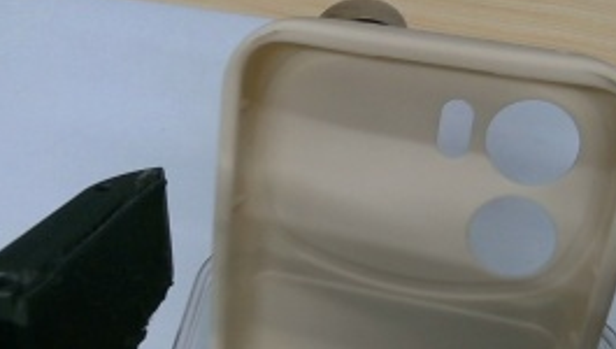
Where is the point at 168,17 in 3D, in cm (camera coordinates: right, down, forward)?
(-6.8, -7.8, 25.3)

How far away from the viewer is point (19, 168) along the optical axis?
0.238 m

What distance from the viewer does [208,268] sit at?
0.205 meters

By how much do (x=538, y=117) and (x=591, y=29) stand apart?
69 mm

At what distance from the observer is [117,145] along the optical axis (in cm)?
23.3

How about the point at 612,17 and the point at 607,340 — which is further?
the point at 612,17

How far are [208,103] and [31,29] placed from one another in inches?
4.30

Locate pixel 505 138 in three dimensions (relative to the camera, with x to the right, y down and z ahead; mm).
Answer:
(82, -15, 202)

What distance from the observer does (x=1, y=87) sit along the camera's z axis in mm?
256

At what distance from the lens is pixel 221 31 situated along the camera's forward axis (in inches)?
9.63

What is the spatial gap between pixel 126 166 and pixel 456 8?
0.174 metres

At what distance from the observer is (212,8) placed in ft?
0.852

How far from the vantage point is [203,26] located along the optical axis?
9.74 inches

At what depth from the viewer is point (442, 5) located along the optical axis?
0.247 meters

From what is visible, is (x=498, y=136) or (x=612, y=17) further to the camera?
(x=612, y=17)

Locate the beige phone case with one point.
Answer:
(426, 254)

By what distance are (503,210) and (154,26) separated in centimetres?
18.5
